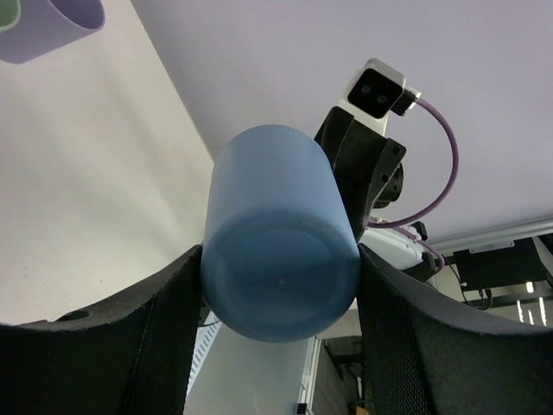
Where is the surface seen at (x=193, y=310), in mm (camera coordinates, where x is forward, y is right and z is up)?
(121, -32, -36)

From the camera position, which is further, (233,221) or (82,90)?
(82,90)

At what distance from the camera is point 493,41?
0.639 m

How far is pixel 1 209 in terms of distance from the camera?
0.370 metres

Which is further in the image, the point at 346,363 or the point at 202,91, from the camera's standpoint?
the point at 346,363

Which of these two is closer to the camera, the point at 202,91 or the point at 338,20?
the point at 338,20

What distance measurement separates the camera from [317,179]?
147 millimetres

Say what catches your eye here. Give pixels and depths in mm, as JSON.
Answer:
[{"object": "lavender cup", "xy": [53, 25], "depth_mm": 366}]

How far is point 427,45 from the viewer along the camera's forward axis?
0.667m

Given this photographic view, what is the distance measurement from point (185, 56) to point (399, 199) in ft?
2.030

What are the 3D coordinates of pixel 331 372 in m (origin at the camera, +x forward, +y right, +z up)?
(3.416, 0.507, -1.654)

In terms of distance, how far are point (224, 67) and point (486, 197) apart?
2.250 ft

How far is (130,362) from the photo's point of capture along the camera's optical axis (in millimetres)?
72

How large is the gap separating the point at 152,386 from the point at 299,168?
0.098 metres

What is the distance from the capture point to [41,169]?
0.422 m

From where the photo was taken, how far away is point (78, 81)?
19.95 inches

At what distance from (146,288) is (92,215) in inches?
17.41

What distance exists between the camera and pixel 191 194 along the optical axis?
70.0 centimetres
